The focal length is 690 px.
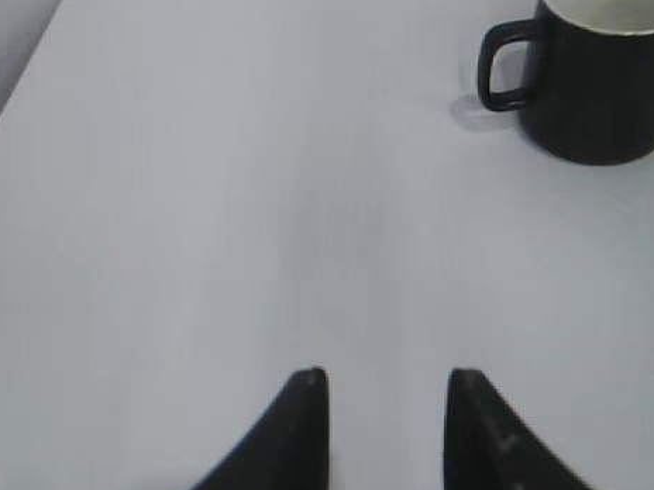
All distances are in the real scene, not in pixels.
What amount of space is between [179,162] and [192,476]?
204mm

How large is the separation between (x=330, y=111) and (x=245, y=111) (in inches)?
2.22

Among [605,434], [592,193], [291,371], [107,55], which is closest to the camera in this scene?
[605,434]

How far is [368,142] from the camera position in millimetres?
428

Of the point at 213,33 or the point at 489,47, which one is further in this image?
the point at 213,33

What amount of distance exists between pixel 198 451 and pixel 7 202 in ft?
0.699

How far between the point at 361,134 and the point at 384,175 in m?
0.040

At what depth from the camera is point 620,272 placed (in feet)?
1.118

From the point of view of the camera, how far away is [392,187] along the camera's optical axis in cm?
40.0

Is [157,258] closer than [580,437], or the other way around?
[580,437]

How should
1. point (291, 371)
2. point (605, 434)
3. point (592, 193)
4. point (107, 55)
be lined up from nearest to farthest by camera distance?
point (605, 434)
point (291, 371)
point (592, 193)
point (107, 55)

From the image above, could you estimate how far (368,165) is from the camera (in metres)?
0.415

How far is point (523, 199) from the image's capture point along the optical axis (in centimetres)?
38.1

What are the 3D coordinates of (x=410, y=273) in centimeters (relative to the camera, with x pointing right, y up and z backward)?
(4.3, -1.5, -35.6)

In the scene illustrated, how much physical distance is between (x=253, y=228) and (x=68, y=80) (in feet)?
0.694

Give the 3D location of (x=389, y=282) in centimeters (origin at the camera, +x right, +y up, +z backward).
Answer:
(3.2, -1.9, -35.4)

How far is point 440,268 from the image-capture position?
0.356 m

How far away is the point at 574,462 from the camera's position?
11.10 inches

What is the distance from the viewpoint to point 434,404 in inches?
12.06

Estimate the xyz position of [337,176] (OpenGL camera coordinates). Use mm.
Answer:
(6, 41, -411)

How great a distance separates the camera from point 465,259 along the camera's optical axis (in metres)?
0.358

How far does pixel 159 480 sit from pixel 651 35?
30.8 centimetres
